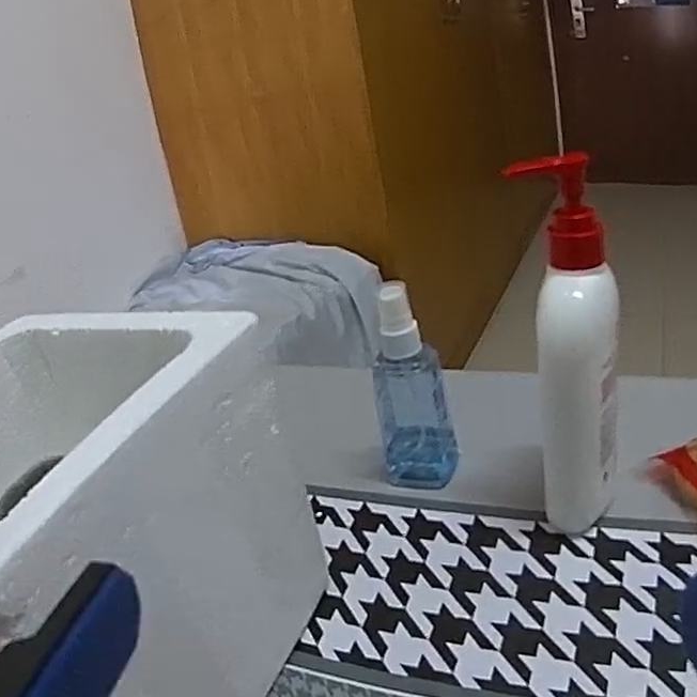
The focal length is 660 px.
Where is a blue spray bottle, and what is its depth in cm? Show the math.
Pixel: (421, 457)
Edge pixels: (374, 390), (443, 381)
Apparent size = sqrt((443 - 374)**2 + (390 - 381)**2) = 70 px
Real size ~ 4.1 cm
Distance from the camera = focal length * real size / apparent size = 660 * 4.1 / 70 = 38.7 cm
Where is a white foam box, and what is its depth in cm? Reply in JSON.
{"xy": [172, 481], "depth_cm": 22.2}
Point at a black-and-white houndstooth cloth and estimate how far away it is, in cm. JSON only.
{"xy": [505, 606], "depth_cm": 31.6}
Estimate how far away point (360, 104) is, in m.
1.301
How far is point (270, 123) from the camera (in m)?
1.391
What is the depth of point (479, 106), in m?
2.064
